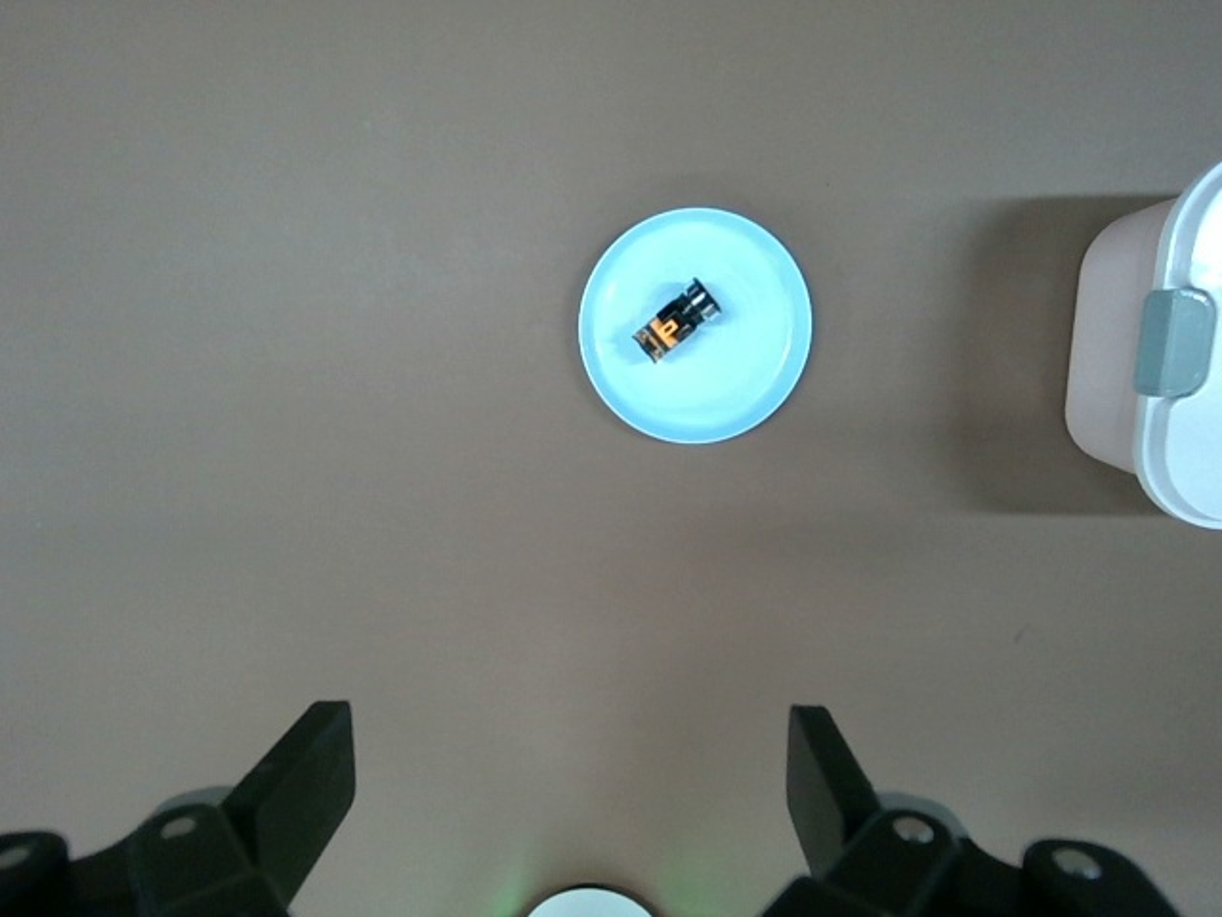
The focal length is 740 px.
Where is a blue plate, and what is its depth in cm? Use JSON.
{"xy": [736, 371], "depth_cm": 61.0}
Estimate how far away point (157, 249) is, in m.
0.61
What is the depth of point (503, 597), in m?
0.66
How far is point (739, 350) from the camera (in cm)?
60.7
